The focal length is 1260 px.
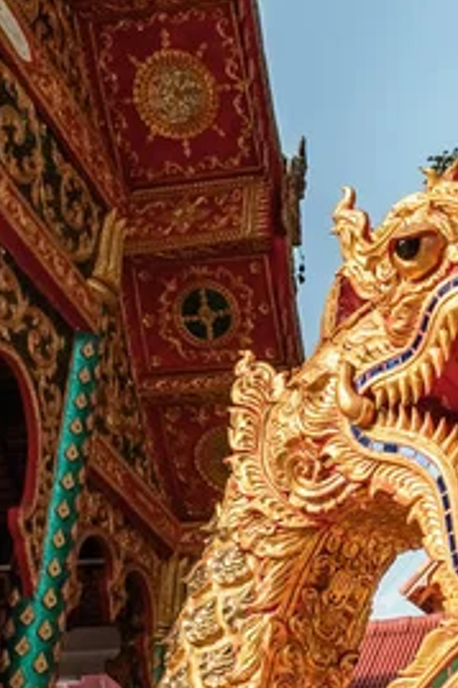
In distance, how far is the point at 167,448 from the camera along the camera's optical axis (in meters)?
6.59

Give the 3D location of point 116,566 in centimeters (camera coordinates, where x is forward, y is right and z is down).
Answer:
(609, -54, 107)

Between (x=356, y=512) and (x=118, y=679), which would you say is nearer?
(x=356, y=512)

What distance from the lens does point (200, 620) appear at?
185 centimetres

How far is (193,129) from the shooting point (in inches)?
235

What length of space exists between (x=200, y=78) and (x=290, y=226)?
2.72 ft

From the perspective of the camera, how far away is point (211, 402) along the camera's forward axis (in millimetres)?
6409

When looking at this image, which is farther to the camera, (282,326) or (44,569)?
(282,326)

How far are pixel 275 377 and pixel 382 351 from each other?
0.86 ft

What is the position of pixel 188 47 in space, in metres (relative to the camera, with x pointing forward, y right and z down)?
(5.87, -0.19, -1.39)

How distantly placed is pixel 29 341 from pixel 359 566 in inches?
135

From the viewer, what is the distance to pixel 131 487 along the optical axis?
620 centimetres

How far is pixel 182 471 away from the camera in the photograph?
6.63 meters

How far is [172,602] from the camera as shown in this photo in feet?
21.5

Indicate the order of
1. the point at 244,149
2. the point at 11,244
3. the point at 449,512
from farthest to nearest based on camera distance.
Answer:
the point at 244,149
the point at 11,244
the point at 449,512

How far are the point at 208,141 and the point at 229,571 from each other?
14.3 ft

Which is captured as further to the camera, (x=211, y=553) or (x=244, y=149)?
(x=244, y=149)

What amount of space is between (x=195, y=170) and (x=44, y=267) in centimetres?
120

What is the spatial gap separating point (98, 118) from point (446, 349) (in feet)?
15.0

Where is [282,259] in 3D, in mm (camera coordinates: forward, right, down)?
(6145, 264, -413)

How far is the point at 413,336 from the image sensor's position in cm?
171

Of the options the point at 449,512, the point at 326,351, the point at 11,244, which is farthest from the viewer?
the point at 11,244

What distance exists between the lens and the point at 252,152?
5.97m
